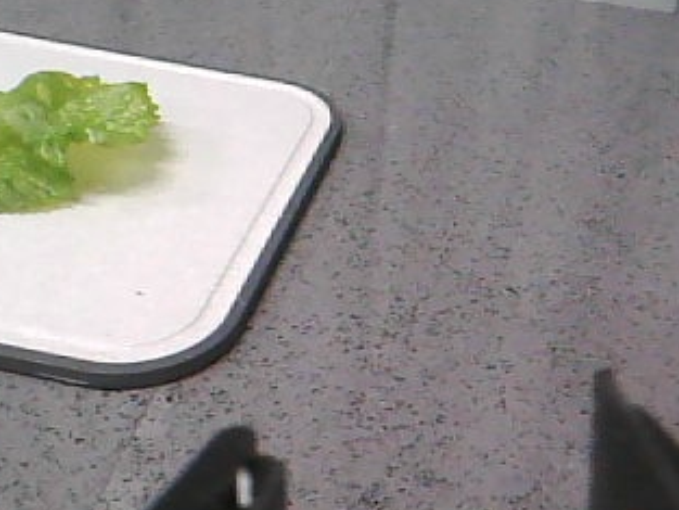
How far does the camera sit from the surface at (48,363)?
389 millimetres

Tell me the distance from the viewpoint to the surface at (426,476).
365 millimetres

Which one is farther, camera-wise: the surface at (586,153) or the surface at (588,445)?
the surface at (586,153)

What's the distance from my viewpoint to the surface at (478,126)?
569 millimetres

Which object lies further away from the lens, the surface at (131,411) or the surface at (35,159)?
the surface at (35,159)

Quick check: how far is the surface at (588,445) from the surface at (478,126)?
233 millimetres

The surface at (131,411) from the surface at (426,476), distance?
105 millimetres

